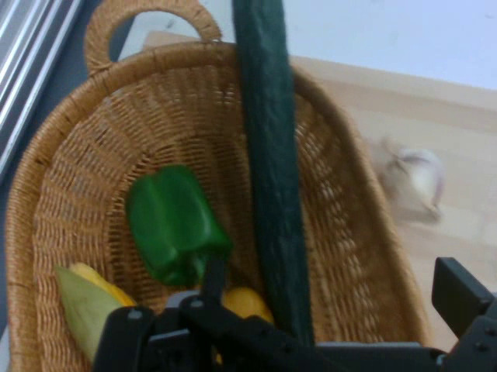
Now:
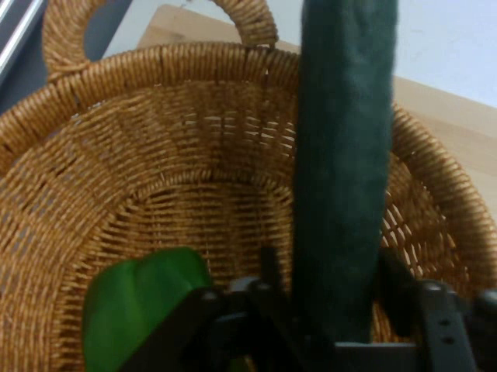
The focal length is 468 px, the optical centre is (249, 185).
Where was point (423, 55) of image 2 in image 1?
[333, 40]
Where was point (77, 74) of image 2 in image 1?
[105, 70]
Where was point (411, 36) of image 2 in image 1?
[324, 28]
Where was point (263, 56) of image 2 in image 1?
[215, 47]
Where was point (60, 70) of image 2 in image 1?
[96, 68]
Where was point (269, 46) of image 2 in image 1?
[217, 40]
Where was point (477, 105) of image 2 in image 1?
[371, 67]
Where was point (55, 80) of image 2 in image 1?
[93, 75]
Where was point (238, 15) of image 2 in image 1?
[196, 23]
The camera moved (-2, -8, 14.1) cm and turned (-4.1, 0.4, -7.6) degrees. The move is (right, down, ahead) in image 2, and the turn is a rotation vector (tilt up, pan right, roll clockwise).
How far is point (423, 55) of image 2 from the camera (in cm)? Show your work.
Match in image 1: (333, 40)
Lens distortion: small
Without the rotation = (333, 40) rotated by (4.1, -0.4, 7.6) degrees = (353, 15)
Disparity in x = 353 - 423 = -70 px
Pixels from centre = 353 - 249 = 104 px
Depth = (focal length · move right - pixels from centre · move ahead) / disparity = (468 · (-2) - 104 · 14.1) / (-70) = (-936 - 1466.4) / (-70) = -2402.4 / (-70) = 34.3 cm
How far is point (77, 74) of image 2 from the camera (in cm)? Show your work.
Match in image 1: (105, 70)
Lens distortion: small
Without the rotation = (105, 70) rotated by (4.1, -0.4, 7.6) degrees = (117, 15)
Disparity in y = 15 - 74 = -59 px
Pixels from centre = 15 - 185 = -170 px
Depth = (focal length · move down - pixels from centre · move ahead) / disparity = (468 · (-8) - (-170) · 14.1) / (-59) = (-3744 - (-2397)) / (-59) = -1347 / (-59) = 22.8 cm
